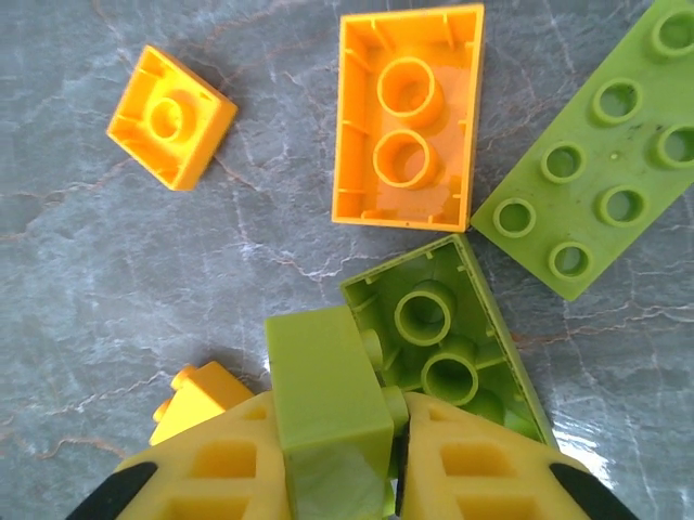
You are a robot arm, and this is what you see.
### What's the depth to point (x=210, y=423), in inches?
3.0 in.

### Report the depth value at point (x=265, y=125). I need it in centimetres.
13.2 cm.

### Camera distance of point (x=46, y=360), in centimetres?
17.8 cm.

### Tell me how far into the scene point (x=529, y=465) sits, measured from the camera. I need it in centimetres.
6.3 cm.

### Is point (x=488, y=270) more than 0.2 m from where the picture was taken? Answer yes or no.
No.

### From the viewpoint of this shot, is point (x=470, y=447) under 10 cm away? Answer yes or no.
Yes.

